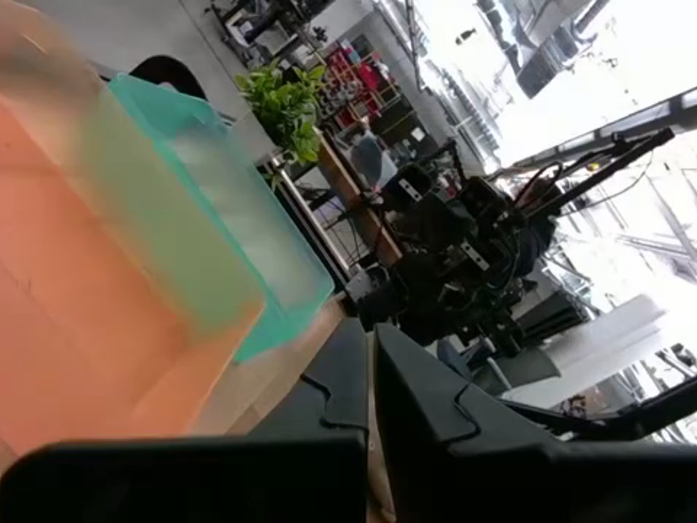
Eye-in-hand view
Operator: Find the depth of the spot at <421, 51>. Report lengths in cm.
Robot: Estimated at 417.2 centimeters.
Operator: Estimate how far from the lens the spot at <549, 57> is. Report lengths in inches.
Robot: Estimated at 150.9 inches.
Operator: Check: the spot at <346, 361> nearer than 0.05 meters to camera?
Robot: no
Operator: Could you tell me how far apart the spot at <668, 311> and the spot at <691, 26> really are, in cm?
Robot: approx 210.4 centimeters
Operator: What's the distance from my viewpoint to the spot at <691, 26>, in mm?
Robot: Estimated at 2624 millimeters.
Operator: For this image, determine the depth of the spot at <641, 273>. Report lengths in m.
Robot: It's roughly 4.043 meters from the lens.
